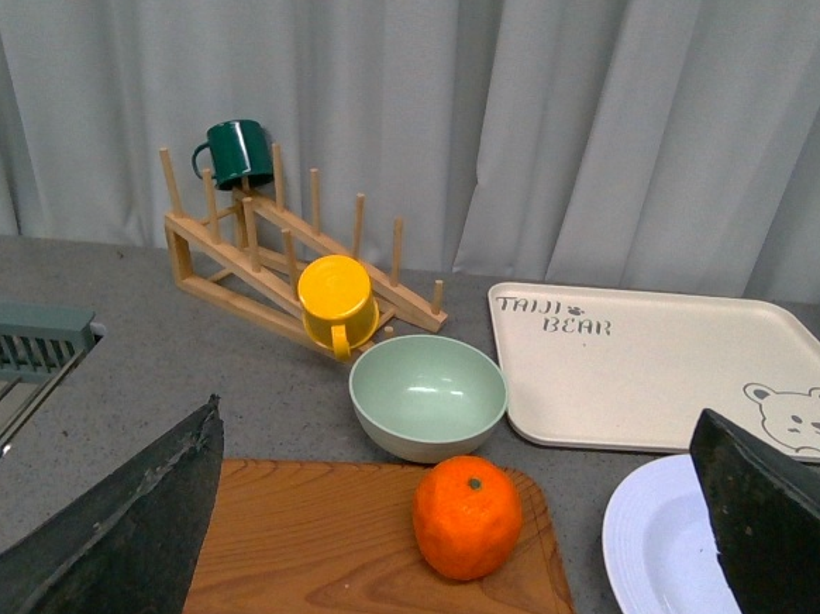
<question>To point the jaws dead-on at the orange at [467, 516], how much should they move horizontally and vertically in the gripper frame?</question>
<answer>3.1 cm right / 21.3 cm down.</answer>
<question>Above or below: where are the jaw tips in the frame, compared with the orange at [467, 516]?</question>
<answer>Above.</answer>
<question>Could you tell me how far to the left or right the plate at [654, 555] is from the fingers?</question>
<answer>17.1 cm right.</answer>
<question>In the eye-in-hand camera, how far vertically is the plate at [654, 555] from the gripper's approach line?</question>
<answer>27.6 cm down.</answer>
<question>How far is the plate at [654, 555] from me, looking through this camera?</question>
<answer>About 39.8 cm.</answer>
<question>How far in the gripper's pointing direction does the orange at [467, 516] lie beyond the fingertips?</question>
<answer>About 16.5 cm.</answer>
